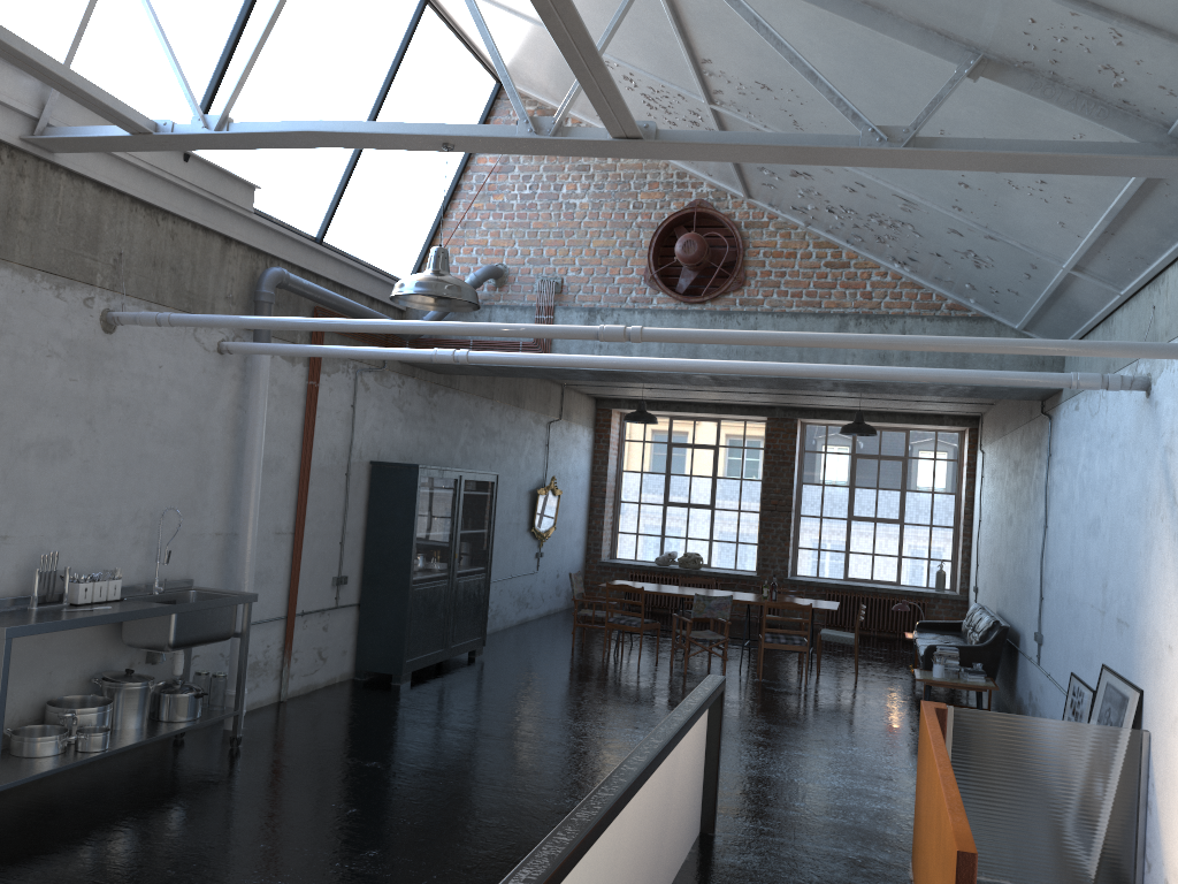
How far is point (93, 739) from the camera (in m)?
6.45
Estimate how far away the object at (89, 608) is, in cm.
656.1
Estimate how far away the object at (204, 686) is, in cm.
783.3
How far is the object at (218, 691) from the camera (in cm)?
779.1
